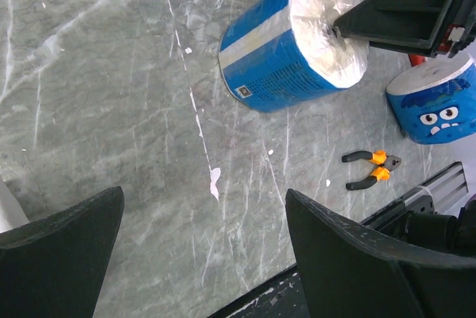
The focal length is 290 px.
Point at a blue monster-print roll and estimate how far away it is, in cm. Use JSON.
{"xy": [436, 94], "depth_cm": 40.7}
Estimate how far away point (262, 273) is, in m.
0.310
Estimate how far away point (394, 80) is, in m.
0.486
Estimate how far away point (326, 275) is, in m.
0.096
